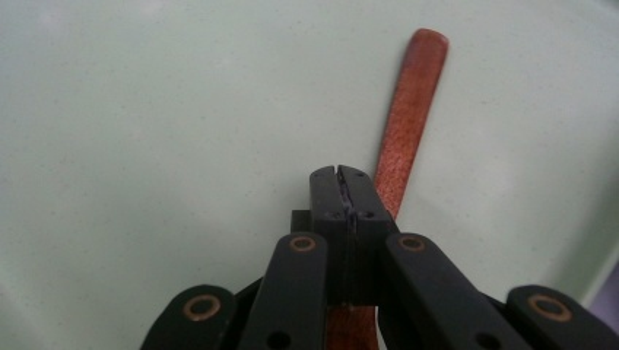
Input: Is the flat reddish-brown wooden stick at column 408, row 110 more distant from the camera than 200 millimeters?
A: No
B: Yes
Output: A
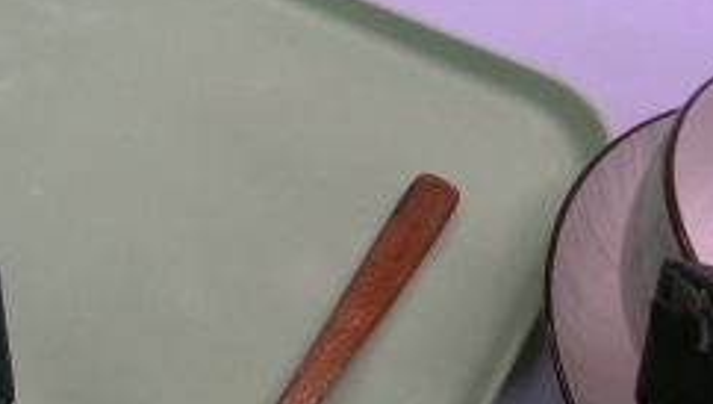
Input: Is the spoon at column 337, row 331 more distant from the camera than 400 millimeters?
A: No
B: Yes
Output: A
